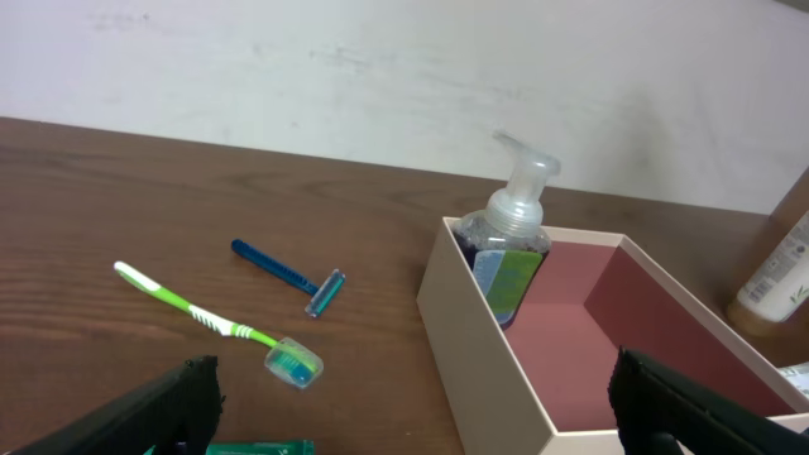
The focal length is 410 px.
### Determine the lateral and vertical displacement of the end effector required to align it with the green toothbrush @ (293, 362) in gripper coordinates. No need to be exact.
left by 3 in, down by 5 in

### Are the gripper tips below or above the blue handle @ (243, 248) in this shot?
below

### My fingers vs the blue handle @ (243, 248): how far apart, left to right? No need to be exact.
left by 6 in

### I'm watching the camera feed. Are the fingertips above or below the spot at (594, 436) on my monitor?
above

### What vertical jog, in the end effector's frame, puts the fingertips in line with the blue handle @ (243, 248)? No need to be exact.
down by 4 in

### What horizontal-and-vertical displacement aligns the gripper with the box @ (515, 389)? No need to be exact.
right by 2 in, down by 4 in

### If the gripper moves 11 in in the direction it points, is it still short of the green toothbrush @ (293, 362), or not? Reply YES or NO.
NO

